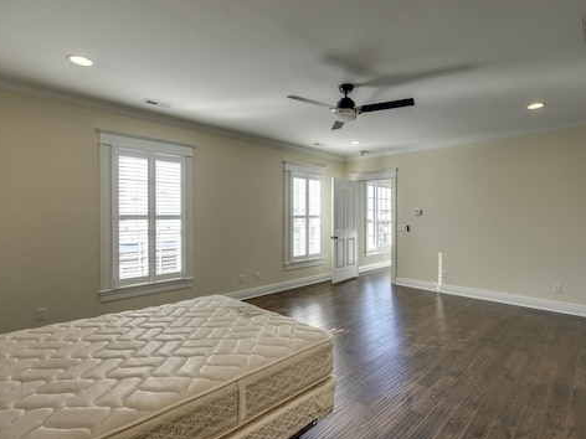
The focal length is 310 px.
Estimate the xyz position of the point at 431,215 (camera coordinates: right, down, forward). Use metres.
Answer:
(2.60, -0.09, 5.64)

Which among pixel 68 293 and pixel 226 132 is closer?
pixel 68 293

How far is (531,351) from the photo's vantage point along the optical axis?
3.07 metres

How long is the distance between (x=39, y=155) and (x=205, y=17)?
2618 millimetres

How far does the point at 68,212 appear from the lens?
375cm

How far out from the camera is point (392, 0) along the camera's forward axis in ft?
6.16

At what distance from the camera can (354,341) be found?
11.4 ft

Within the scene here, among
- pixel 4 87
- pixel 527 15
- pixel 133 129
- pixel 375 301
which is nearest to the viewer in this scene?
pixel 527 15

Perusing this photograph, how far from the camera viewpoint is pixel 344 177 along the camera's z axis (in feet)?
23.4

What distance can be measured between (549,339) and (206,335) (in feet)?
12.3

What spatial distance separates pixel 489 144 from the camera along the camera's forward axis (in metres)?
4.87

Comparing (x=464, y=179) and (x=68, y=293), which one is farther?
(x=464, y=179)

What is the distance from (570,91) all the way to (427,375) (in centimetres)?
327

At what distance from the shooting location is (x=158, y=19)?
223 cm

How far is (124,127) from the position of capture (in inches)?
163

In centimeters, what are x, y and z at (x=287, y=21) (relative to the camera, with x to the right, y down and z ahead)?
(-3, -138, 216)

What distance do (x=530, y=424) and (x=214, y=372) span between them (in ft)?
7.03

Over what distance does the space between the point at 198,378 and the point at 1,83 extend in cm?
369

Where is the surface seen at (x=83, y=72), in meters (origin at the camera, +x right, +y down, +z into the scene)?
(-1.96, -1.40, 3.13)

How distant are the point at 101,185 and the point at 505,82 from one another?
4.60 metres

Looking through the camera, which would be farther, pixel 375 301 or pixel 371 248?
pixel 371 248

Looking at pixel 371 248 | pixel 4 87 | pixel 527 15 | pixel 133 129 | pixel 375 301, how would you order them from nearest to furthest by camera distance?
pixel 527 15
pixel 4 87
pixel 133 129
pixel 375 301
pixel 371 248

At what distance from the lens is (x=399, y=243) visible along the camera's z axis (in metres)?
6.14
